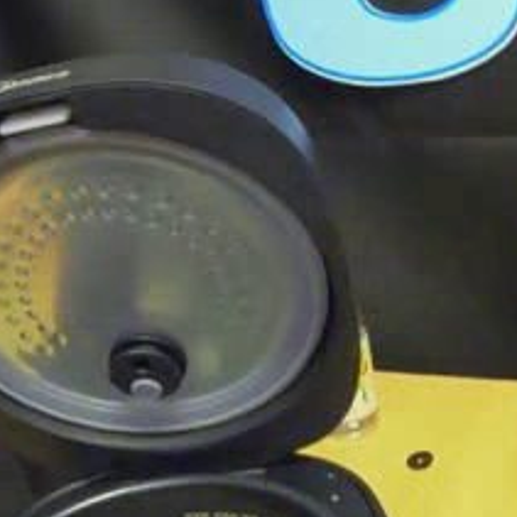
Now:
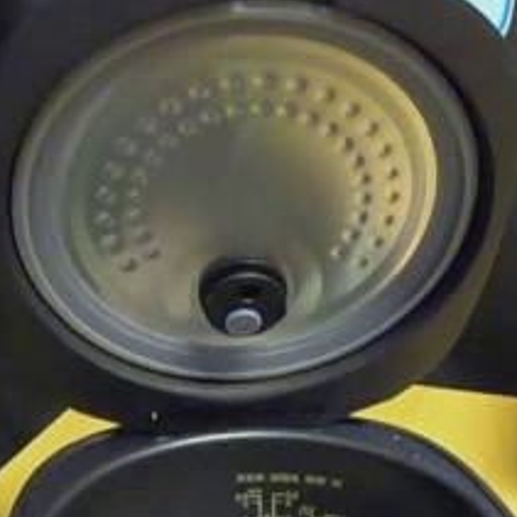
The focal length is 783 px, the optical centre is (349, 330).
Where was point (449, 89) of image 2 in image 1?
[240, 171]
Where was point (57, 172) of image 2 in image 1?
out of view
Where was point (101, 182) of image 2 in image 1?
out of view
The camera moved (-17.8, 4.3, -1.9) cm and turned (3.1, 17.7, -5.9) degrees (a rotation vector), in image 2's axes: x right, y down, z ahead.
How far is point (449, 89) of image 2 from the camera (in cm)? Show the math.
Same point in image 1: (240, 171)
Lens distortion: too large to triangulate
Depth ≈ 31.0 cm
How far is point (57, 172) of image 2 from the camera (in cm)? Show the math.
Same point in image 1: out of view, so can't triangulate
Depth ≈ 31.0 cm
